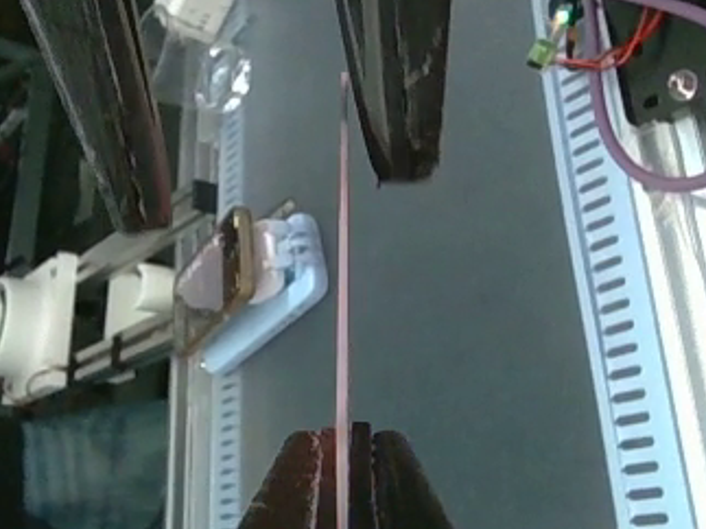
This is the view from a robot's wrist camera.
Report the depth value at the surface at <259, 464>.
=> 65.6 centimetres
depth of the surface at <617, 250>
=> 43.6 centimetres
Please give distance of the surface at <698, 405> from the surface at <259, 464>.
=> 35.6 centimetres
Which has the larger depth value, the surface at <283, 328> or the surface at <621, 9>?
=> The surface at <283, 328>
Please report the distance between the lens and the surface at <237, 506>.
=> 66.7 centimetres
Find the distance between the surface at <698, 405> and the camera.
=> 39.2 centimetres
